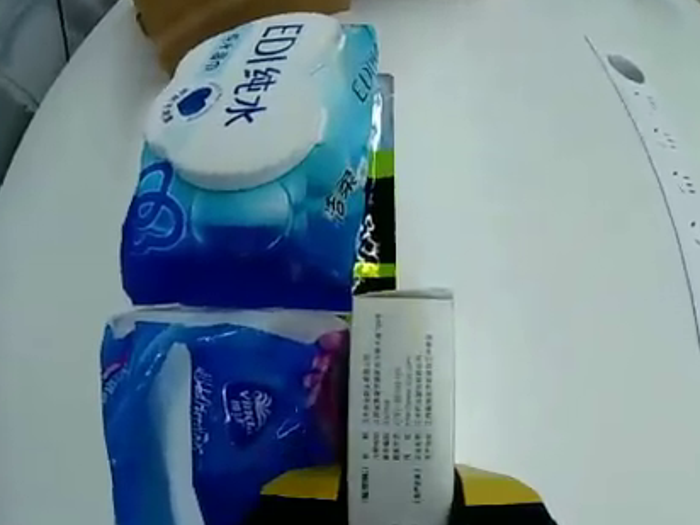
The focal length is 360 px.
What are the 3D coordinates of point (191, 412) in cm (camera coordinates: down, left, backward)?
(3.8, 4.3, -8.3)

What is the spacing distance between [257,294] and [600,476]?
0.577ft

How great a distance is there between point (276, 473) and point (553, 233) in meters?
0.166

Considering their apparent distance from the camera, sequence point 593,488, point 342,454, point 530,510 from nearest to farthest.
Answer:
point 530,510 → point 342,454 → point 593,488

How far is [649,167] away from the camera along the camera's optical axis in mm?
179

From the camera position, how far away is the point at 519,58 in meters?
0.216

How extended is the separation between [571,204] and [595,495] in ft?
0.512

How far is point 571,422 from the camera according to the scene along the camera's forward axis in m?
0.130

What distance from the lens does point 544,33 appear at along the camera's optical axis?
0.233 meters

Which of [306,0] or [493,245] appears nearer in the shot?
[493,245]

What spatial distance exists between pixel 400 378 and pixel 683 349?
0.183 metres

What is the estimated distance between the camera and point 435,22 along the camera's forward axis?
9.18 inches

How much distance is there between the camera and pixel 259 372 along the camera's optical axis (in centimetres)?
9.2

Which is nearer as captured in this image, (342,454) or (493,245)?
(342,454)

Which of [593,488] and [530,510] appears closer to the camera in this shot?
[530,510]

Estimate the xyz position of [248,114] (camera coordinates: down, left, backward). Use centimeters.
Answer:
(-5.0, 3.5, -11.2)

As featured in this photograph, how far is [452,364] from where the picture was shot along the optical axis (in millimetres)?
92

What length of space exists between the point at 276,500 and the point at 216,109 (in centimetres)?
12.4

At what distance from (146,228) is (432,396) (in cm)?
10.8

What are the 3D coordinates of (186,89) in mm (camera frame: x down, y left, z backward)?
(-70, 68, -122)

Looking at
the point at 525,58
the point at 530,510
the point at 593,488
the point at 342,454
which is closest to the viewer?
the point at 530,510

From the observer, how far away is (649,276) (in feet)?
0.500

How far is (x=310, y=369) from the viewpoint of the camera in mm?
99
